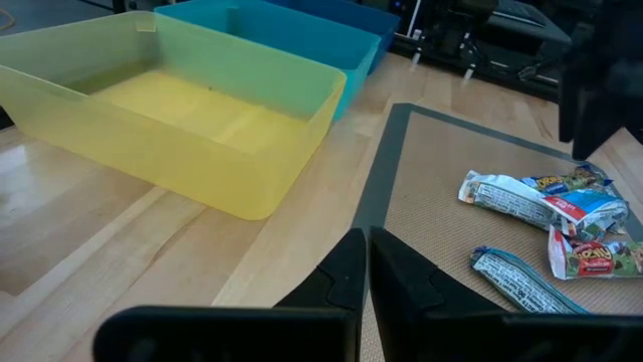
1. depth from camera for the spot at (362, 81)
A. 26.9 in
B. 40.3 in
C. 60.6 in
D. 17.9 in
D. 17.9 in
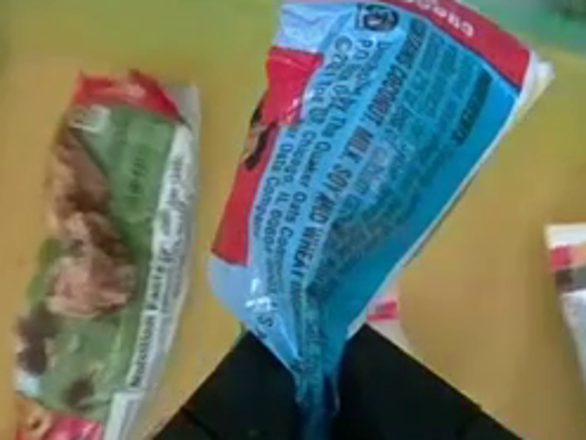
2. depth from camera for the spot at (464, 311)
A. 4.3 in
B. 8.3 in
B. 8.3 in
